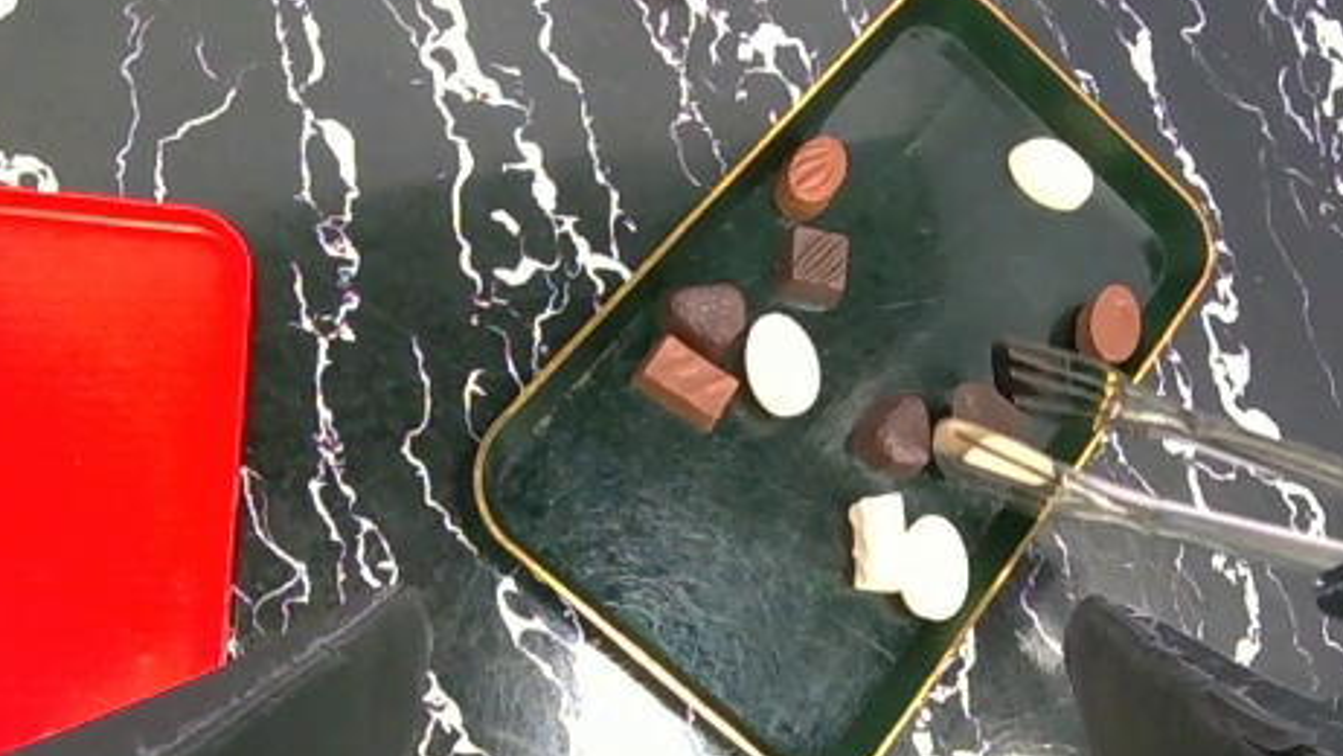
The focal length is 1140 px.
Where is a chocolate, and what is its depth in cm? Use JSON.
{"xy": [783, 362], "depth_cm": 43.2}
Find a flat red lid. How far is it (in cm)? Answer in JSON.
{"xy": [4, 466], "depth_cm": 36.1}
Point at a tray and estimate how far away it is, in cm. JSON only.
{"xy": [643, 553], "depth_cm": 41.7}
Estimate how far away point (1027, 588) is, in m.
0.468
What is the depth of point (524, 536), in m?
0.405
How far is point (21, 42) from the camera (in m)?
0.388
